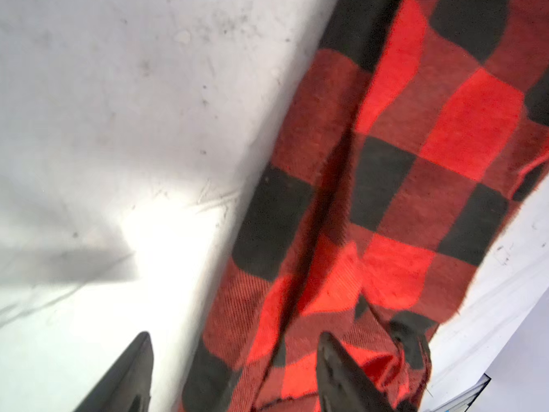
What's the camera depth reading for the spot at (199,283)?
0.122m
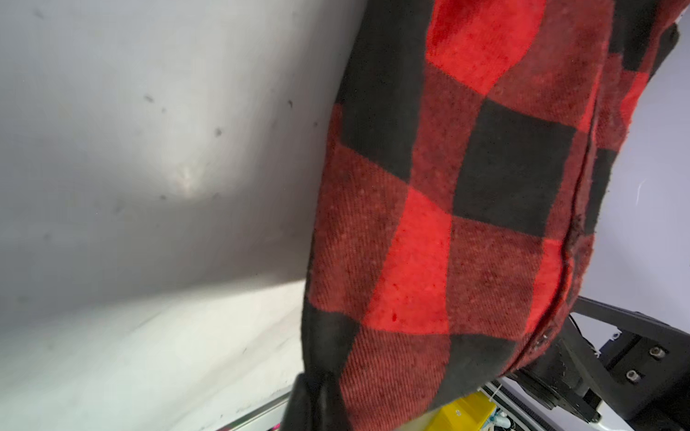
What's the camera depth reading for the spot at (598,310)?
0.245m
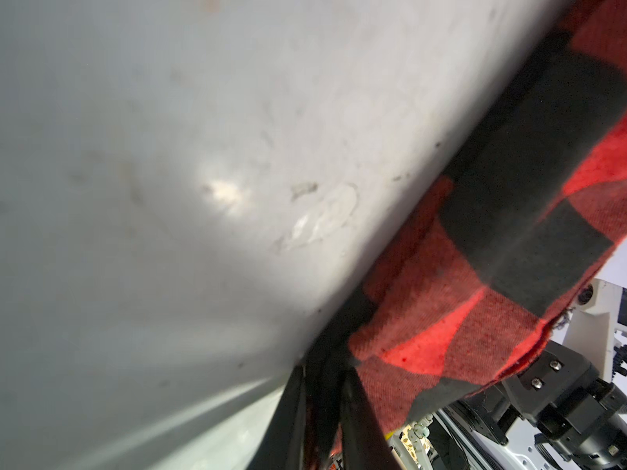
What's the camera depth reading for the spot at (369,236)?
0.067m
